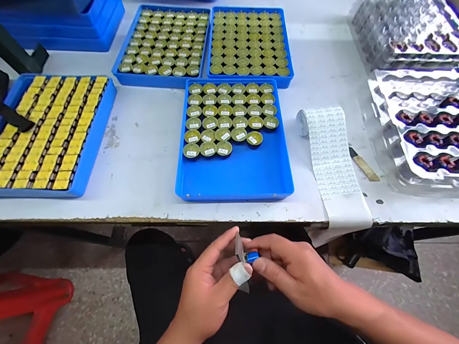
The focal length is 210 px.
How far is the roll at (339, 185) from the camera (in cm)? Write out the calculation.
Endpoints: (309, 109), (343, 235)
Real size ≈ 28.9 cm
Size in pixels = √((343 − 309)² + (235 − 109)²) = 131 px
Depth = focal length × real size ÷ size in pixels = 210 × 28.9 ÷ 131 = 46.3 cm
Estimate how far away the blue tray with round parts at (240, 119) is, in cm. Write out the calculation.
Endpoints: (234, 82), (234, 201)
Real size ≈ 27.7 cm
Size in pixels = 201 − 82 = 119 px
Depth = focal length × real size ÷ size in pixels = 210 × 27.7 ÷ 119 = 48.9 cm
